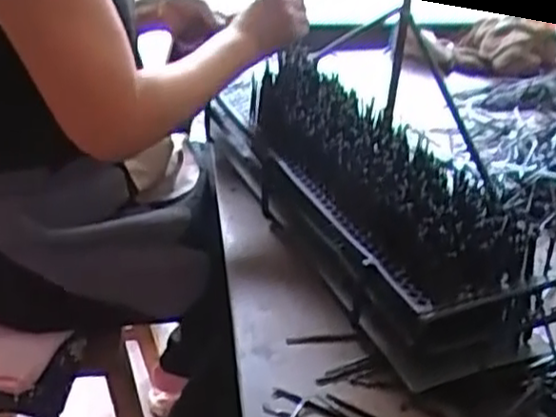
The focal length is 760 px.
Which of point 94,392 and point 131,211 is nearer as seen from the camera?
point 131,211

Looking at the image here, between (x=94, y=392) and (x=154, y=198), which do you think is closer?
(x=154, y=198)

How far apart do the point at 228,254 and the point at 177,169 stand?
30.1 centimetres

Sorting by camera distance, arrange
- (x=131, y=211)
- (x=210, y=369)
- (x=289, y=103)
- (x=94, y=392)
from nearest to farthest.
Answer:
(x=289, y=103) < (x=131, y=211) < (x=210, y=369) < (x=94, y=392)

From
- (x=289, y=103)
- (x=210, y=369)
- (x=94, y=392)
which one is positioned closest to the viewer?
(x=289, y=103)

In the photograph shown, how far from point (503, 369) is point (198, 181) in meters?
0.527

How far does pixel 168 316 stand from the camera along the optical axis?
1016 mm

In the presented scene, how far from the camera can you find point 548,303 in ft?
2.233

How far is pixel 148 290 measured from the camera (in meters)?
0.956

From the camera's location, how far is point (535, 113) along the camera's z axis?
3.912 ft

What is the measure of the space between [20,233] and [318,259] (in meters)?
0.367

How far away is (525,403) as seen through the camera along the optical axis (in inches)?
24.24

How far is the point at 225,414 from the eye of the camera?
113.4 cm

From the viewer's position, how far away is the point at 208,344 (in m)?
1.084

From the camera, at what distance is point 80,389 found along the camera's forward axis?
125.2 centimetres

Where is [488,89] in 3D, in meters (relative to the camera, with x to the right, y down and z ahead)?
(0.350, -0.197, 1.260)

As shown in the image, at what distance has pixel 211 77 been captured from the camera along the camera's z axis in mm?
867

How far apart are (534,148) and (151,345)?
69.5 cm

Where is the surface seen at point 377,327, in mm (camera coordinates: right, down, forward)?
(89, 107, 680)

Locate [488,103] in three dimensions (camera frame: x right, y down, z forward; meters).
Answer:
(0.344, -0.172, 1.240)

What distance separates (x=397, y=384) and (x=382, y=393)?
1.6cm

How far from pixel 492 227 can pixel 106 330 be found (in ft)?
1.826

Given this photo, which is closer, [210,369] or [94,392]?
[210,369]
